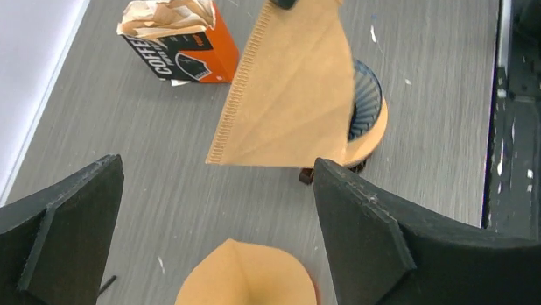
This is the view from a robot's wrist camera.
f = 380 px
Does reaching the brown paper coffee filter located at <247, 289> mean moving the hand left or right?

right

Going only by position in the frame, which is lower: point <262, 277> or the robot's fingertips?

point <262, 277>

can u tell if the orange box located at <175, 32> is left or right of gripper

left

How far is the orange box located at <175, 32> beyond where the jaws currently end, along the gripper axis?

32.3 centimeters

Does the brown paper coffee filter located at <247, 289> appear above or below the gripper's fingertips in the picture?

below

